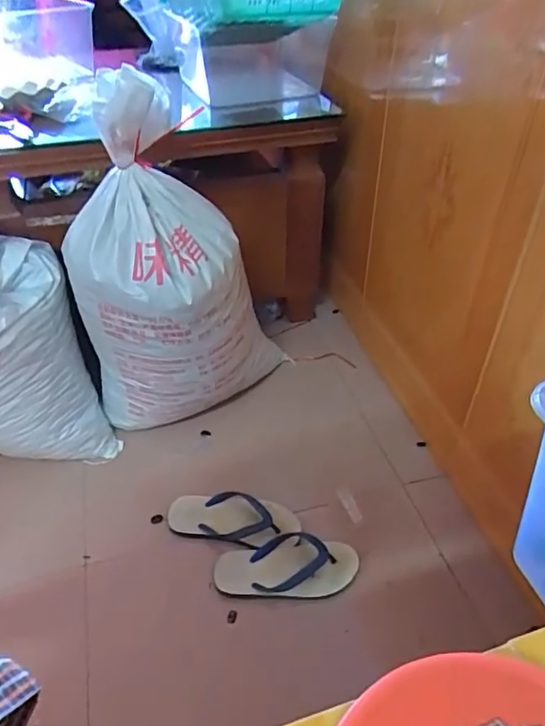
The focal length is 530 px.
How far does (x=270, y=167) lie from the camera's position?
1131mm

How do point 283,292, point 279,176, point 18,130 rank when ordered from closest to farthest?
point 18,130 < point 279,176 < point 283,292

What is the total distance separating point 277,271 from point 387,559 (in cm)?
69.4

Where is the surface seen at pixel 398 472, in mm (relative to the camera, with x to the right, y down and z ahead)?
(248, 215, 1034)

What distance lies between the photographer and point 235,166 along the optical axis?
3.873 ft

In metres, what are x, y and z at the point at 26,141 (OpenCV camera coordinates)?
(-0.428, -0.386, 0.920)

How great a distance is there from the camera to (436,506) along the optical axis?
3.198ft

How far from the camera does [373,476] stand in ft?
3.440

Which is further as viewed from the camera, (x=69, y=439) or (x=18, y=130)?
(x=69, y=439)

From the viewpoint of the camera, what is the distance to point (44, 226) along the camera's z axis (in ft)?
3.309

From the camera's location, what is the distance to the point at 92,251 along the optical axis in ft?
2.838

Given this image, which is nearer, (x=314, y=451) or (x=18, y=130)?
(x=18, y=130)

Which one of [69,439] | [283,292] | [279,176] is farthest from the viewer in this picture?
[283,292]

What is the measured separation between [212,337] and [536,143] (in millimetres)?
601

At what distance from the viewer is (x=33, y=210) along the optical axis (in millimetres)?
1001

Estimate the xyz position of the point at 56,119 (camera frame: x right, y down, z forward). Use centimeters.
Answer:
(-39.5, -44.6, 96.7)

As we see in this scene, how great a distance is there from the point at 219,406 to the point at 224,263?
0.348 m

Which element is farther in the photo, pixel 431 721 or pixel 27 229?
pixel 27 229

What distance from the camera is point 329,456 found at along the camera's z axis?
3.585ft

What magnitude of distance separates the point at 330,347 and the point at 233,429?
0.324 meters

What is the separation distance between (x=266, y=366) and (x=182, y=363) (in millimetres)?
250

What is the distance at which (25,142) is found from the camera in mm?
921

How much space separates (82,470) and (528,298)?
0.861 metres
